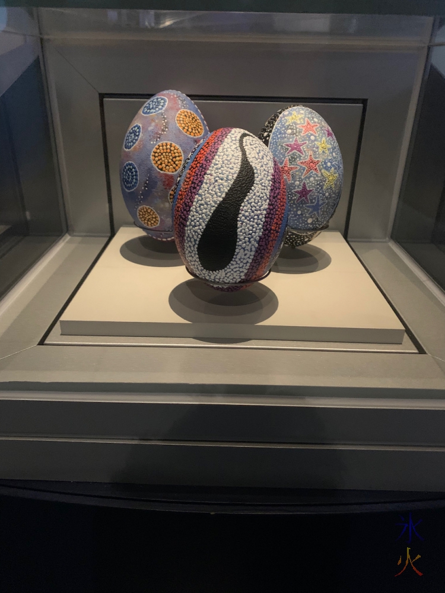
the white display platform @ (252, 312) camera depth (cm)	50.3
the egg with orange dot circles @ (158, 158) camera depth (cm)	53.7
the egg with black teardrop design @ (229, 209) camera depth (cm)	44.3
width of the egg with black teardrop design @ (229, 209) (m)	0.083
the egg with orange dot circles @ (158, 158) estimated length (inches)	4.9
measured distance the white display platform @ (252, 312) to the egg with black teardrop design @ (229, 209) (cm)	9.8
